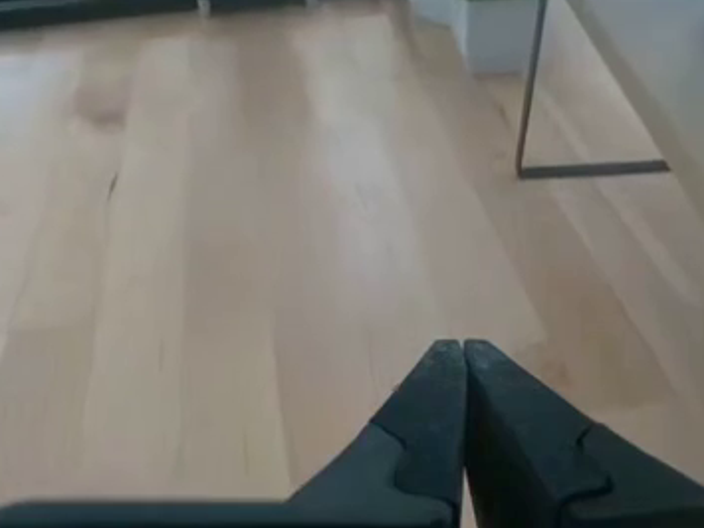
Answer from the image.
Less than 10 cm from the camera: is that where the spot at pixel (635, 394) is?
no
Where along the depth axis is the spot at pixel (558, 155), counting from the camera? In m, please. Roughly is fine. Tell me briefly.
The depth of the spot at pixel (558, 155) is 0.45 m.
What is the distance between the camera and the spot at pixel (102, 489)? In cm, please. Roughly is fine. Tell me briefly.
The spot at pixel (102, 489) is at a depth of 29 cm.
